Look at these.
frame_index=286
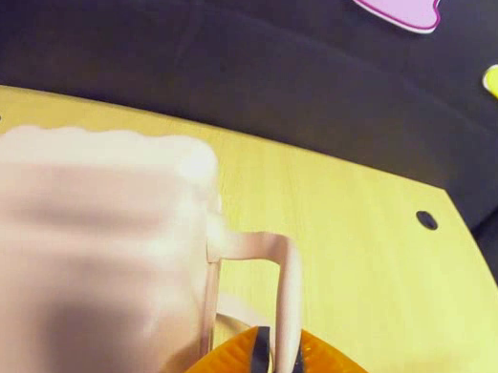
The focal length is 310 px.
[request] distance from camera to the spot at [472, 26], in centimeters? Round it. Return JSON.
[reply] {"value_cm": 33}
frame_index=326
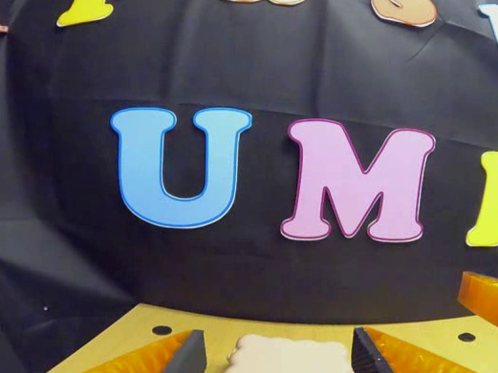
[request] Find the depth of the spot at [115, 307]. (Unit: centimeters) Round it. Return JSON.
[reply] {"value_cm": 91}
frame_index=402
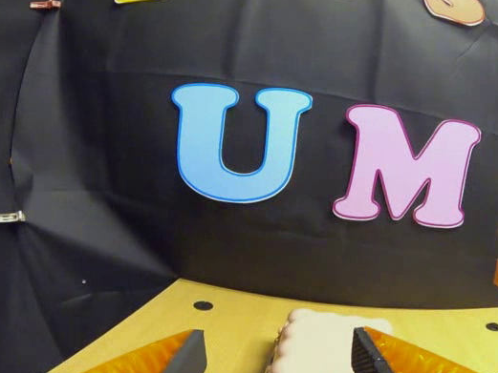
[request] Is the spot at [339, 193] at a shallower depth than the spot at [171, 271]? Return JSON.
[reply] {"value": true}
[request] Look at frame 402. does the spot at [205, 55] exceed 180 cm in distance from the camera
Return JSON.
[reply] {"value": false}
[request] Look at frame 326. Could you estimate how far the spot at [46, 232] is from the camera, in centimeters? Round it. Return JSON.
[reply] {"value_cm": 85}
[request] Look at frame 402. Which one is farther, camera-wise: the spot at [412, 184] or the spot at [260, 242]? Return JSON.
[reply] {"value": "spot at [260, 242]"}
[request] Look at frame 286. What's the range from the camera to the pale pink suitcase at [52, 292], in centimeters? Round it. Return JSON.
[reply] {"value_cm": 15}
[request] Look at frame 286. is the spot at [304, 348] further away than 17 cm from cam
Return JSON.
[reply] {"value": false}
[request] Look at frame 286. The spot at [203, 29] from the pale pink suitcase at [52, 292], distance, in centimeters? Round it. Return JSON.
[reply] {"value_cm": 41}
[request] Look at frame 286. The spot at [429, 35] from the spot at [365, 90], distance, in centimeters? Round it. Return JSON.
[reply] {"value_cm": 15}
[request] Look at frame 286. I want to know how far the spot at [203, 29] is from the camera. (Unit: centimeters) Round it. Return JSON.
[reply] {"value_cm": 39}
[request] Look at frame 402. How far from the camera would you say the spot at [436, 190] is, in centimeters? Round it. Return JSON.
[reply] {"value_cm": 72}
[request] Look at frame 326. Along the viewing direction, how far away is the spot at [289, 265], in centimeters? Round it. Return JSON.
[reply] {"value_cm": 81}
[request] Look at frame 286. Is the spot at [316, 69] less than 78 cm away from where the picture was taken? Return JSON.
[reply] {"value": true}
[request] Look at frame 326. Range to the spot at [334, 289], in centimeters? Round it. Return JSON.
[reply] {"value_cm": 79}
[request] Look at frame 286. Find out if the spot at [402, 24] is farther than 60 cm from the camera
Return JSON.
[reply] {"value": false}
